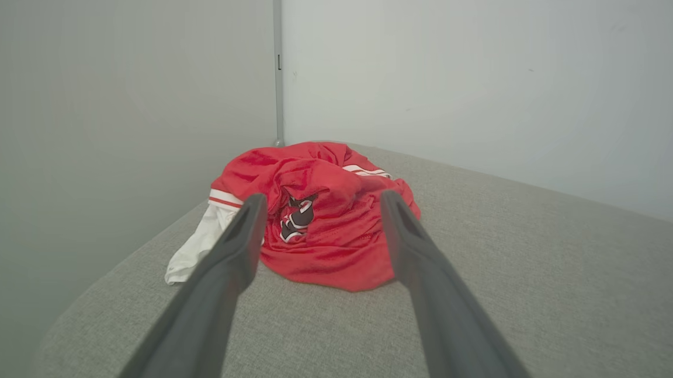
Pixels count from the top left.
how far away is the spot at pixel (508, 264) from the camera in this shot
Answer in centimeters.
Roughly 28.2 cm
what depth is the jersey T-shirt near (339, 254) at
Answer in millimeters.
Roughly 262 mm
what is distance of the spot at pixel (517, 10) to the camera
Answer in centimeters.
Roughly 49.3 cm
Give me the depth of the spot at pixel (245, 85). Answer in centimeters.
Roughly 63.2 cm
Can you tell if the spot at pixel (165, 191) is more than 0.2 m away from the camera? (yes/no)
Yes
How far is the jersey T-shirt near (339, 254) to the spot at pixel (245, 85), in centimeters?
Roughly 51.4 cm
